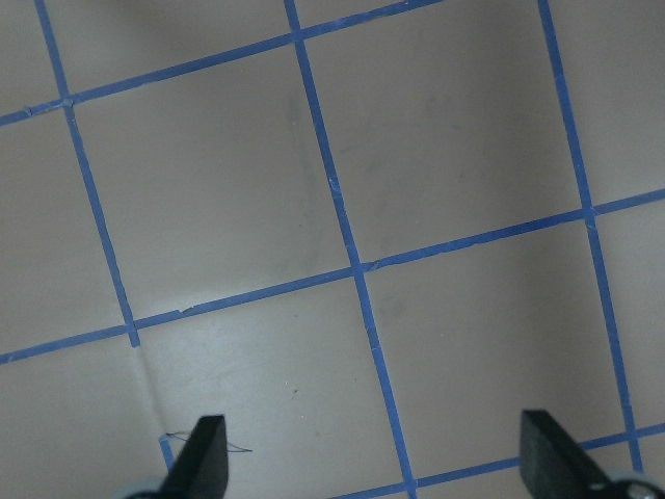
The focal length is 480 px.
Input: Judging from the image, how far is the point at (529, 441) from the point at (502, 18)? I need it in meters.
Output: 0.441 meters
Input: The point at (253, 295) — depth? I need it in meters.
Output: 0.500 meters
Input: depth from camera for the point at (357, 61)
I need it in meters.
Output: 0.473 meters
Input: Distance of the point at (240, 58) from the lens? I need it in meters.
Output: 0.477 meters
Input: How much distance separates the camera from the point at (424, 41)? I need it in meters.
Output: 0.469 meters
